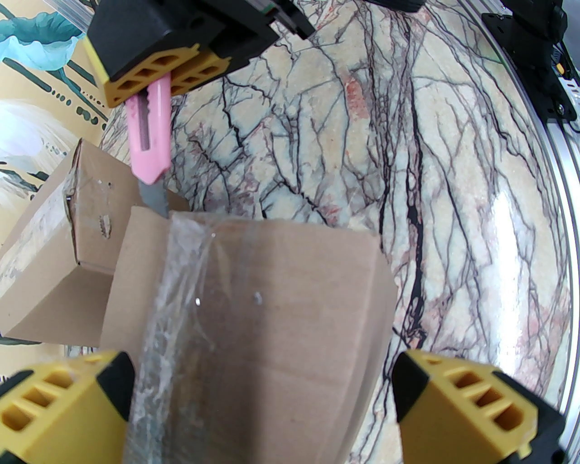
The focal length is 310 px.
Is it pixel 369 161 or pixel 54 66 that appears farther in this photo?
pixel 54 66

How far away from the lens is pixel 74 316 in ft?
0.781

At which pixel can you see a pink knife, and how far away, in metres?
(147, 136), 0.134 metres

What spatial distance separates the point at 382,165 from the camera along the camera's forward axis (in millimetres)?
273

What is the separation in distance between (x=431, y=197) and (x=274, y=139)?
0.185 m

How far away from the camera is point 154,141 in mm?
130

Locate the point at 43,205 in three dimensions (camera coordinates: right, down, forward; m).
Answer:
(-0.201, -0.016, 0.220)

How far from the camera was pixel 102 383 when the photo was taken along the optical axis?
0.070m

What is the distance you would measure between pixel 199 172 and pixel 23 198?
34.7 centimetres

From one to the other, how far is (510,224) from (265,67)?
0.363m

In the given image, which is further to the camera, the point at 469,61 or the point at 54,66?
the point at 54,66

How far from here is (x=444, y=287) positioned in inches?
8.48

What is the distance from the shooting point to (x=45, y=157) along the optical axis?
44.8cm

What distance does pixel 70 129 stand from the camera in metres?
0.503

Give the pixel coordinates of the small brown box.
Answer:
(271, 325)

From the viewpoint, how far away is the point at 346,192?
0.925ft

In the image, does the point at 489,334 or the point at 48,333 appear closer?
the point at 489,334

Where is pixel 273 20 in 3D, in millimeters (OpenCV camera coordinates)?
(5, -95, 118)

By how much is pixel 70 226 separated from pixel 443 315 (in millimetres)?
299
